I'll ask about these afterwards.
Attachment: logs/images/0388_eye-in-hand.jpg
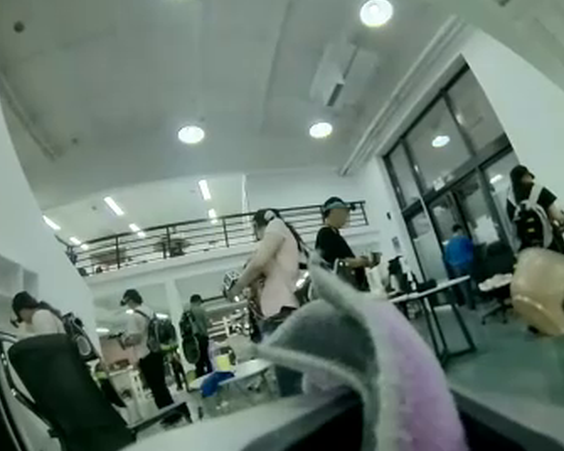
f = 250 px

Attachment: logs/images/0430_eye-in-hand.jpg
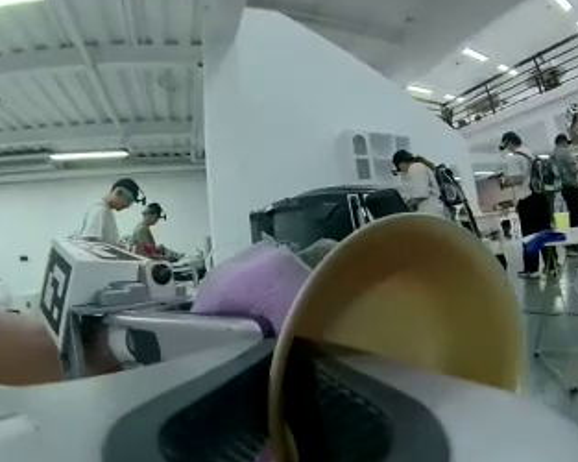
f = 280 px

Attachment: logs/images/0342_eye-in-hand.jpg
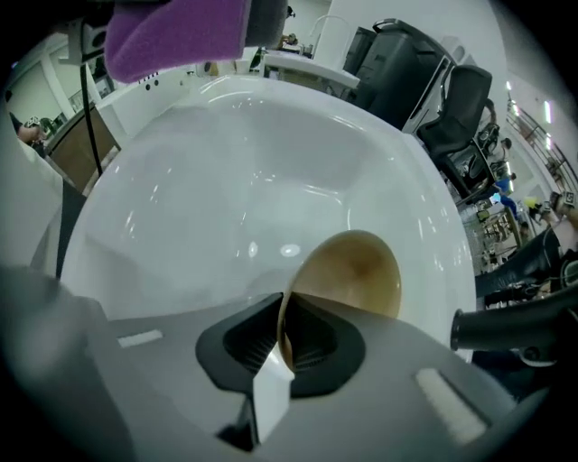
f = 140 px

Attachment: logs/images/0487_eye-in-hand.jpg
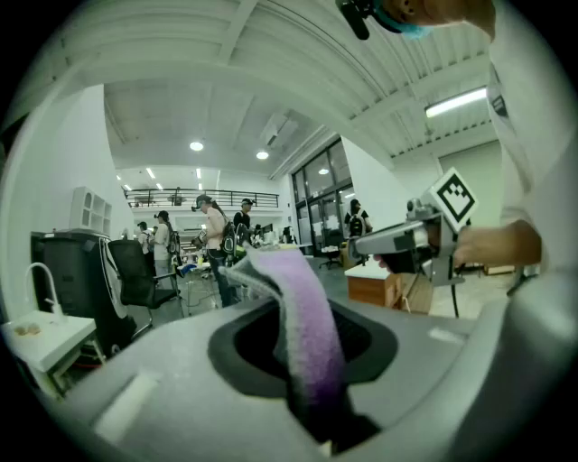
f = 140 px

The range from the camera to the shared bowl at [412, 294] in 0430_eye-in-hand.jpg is 0.13 m.
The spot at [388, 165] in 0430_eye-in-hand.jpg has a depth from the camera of 2.99 m.
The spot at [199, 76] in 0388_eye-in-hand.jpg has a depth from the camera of 4.93 m.
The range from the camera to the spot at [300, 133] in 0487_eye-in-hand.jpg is 4.98 m.
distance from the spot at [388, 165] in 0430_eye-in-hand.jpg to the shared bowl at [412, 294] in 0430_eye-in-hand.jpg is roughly 3.15 m
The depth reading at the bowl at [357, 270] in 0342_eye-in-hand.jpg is 0.12 m.
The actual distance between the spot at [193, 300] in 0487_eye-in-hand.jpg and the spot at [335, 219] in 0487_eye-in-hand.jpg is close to 4.67 m.
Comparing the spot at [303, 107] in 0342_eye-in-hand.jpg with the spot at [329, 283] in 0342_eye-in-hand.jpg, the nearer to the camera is the spot at [329, 283] in 0342_eye-in-hand.jpg.
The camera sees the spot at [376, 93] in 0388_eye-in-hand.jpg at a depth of 5.29 m.
